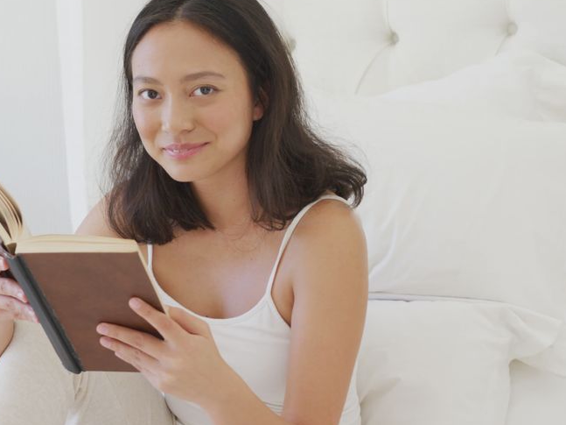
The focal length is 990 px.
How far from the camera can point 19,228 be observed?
3.08 ft

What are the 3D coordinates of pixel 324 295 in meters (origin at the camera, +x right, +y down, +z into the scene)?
(0.05, 0.09, 1.12)

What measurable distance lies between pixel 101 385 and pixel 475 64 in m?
0.91

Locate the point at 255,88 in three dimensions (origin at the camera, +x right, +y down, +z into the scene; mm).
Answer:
(-33, -148, 1189)

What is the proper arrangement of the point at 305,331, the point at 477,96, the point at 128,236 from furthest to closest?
the point at 477,96, the point at 128,236, the point at 305,331

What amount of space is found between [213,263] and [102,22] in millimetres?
657

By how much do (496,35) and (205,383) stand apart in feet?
3.39

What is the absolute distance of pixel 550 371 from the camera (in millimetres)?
1387

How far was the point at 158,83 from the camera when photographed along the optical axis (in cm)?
113

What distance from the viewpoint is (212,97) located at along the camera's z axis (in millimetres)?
1125

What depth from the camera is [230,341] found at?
1.19m

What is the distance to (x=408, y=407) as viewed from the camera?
128 centimetres

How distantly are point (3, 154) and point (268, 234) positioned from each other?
1.10m

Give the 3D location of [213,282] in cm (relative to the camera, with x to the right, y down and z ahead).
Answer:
(-9, 9, 126)

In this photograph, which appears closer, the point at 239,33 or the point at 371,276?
the point at 239,33

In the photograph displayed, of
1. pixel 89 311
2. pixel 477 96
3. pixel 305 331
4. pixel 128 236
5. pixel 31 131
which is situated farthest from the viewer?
pixel 31 131

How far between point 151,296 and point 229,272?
37 centimetres

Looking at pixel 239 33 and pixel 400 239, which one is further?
pixel 400 239

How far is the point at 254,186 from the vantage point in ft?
4.03

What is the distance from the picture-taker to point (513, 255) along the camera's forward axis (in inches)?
56.6

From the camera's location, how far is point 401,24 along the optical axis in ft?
5.98

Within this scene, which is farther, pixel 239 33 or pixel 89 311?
pixel 239 33

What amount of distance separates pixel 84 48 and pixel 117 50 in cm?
6
